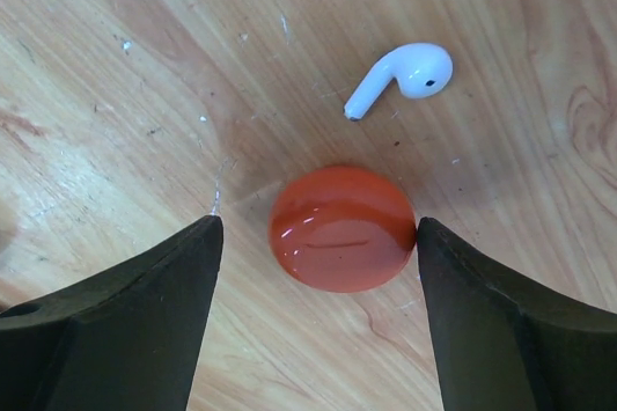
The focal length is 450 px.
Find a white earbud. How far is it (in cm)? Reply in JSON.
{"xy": [419, 67], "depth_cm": 11.8}
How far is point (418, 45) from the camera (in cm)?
11.8
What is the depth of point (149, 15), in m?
0.122
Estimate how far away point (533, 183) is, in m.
0.151
